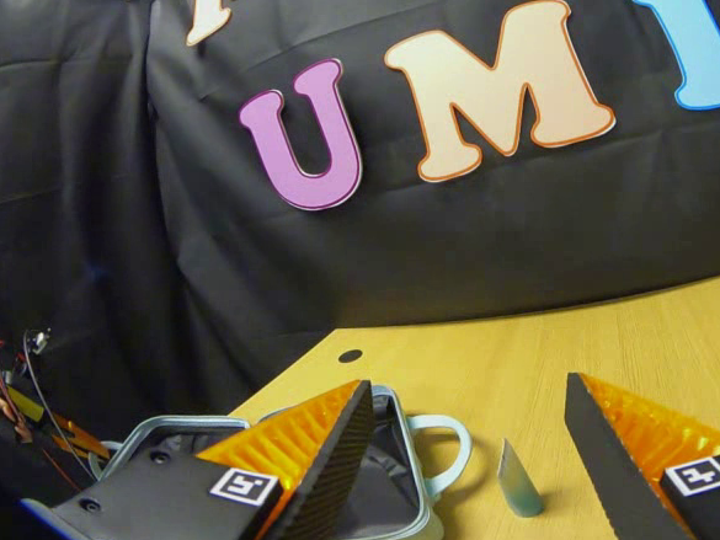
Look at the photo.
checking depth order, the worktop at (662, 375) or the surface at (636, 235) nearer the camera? worktop at (662, 375)
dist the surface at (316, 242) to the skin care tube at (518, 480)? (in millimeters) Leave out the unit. 667
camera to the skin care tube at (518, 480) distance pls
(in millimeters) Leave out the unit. 283
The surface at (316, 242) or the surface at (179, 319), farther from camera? surface at (179, 319)
